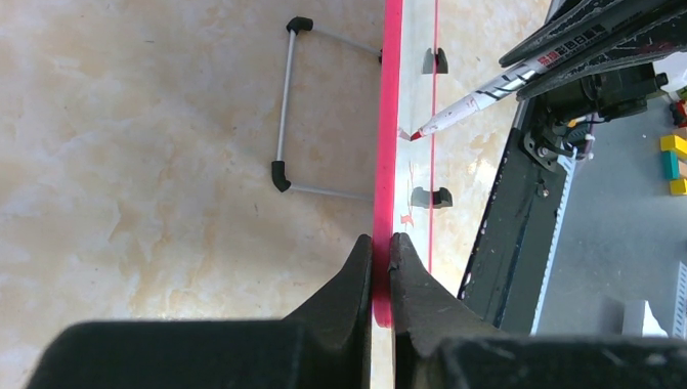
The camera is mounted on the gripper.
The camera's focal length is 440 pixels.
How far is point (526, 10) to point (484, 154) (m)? 0.246 m
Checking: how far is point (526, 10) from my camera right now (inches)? 23.5 in
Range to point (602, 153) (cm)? 64.2 cm
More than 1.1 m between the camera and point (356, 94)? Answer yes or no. No
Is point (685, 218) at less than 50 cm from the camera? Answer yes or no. No
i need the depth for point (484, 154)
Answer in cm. 50.9 cm
